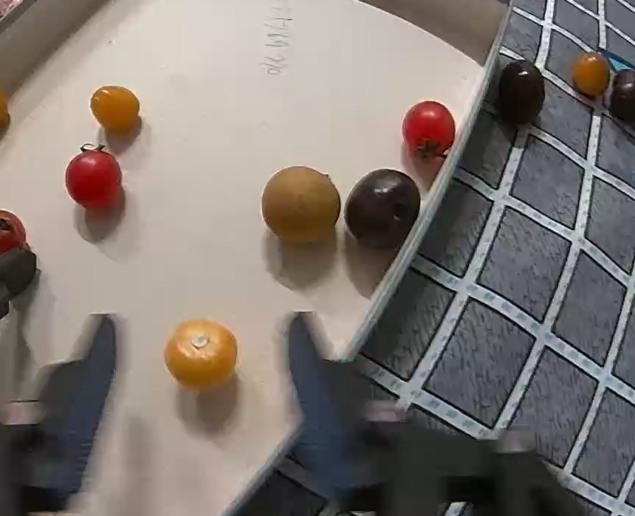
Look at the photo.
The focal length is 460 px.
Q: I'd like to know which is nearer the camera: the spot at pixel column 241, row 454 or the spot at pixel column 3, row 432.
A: the spot at pixel column 3, row 432
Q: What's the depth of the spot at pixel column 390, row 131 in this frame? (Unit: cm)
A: 18.1 cm
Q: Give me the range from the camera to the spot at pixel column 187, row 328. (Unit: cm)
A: 12.5 cm
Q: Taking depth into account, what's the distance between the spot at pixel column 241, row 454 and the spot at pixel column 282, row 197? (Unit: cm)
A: 8.5 cm
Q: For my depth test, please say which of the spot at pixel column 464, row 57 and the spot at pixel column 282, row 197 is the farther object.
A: the spot at pixel column 464, row 57
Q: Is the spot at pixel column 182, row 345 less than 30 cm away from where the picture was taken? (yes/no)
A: yes
